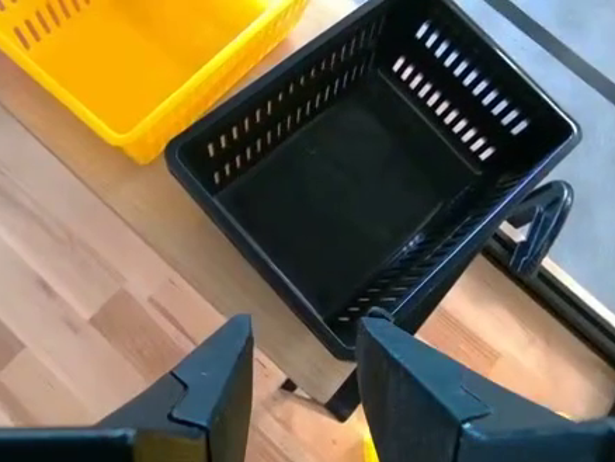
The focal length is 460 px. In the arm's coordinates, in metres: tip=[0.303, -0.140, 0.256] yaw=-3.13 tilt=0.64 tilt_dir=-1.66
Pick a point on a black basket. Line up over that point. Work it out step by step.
Black basket: pixel (371, 167)
Spot straight below the gripper: (266, 357)
Offset right in the image: about 0.059 m
Offset up in the image: about 0.105 m
Image right, in the arm's axes = (cos(yaw), sin(yaw)) = (cos(-3.13), sin(-3.13)) = (-1.000, -0.012)
Image up, in the arm's axes = (-sin(yaw), cos(yaw)) = (0.012, -1.000)
Move = offset right * image right + offset up * image up = 0.059 * (-1.000, -0.012) + 0.105 * (0.012, -1.000) = (-0.058, -0.106) m
Goal = tip + move = (0.303, -0.140) + (-0.058, -0.106) = (0.245, -0.246) m
Distance to move = sqrt((-0.058)^2 + (-0.106)^2) = 0.121 m
Already lined up (within 0.02 m)? 0.121 >= 0.02, so no
